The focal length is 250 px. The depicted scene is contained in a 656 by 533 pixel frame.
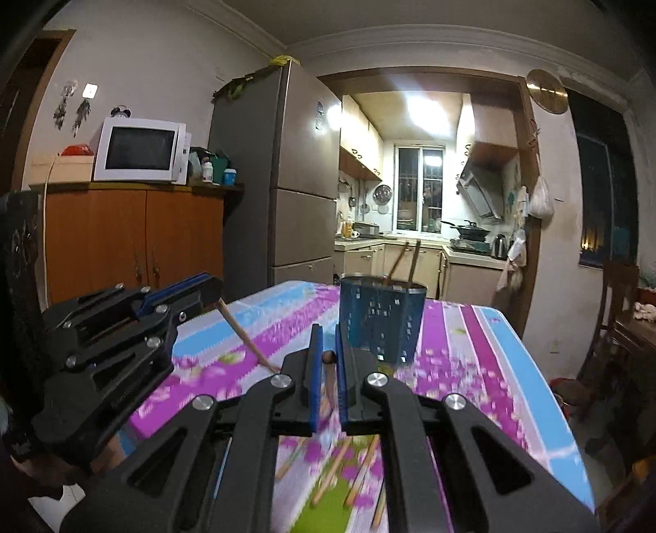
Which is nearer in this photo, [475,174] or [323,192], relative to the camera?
[323,192]

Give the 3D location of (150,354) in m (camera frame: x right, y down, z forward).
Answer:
(-0.076, 0.035, 0.083)

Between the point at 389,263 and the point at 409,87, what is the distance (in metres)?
2.26

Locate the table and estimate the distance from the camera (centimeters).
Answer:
(472, 349), 45.3 centimeters

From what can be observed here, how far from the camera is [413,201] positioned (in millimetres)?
3585

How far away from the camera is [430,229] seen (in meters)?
3.56

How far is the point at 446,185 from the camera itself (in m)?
3.31

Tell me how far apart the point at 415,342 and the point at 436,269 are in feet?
9.46

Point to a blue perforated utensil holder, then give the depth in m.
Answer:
[381,320], 0.400 m

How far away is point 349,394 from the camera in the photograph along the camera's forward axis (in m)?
0.07

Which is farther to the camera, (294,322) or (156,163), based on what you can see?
(156,163)

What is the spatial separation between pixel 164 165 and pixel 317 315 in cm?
77.3

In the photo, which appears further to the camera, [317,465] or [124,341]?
[317,465]

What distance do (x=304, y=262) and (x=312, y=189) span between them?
380mm

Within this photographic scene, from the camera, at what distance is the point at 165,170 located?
2.405 ft

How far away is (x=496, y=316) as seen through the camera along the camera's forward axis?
0.64 metres

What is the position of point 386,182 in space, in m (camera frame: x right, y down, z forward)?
(0.864, -1.341, 3.584)

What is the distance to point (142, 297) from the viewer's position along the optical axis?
0.411 feet

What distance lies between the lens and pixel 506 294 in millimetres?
1490
